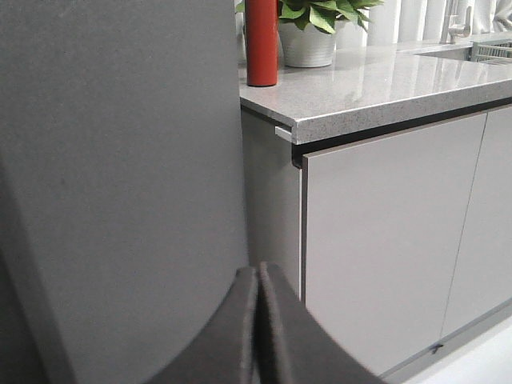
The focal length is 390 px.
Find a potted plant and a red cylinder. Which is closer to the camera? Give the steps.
Potted plant: pixel (296, 22), depth ≈ 102.7 cm
Red cylinder: pixel (260, 11), depth ≈ 85.3 cm
Comparison: 85.3 < 102.7
Answer: red cylinder
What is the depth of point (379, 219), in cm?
88.3
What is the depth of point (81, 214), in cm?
52.1
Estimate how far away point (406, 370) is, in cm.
122.0
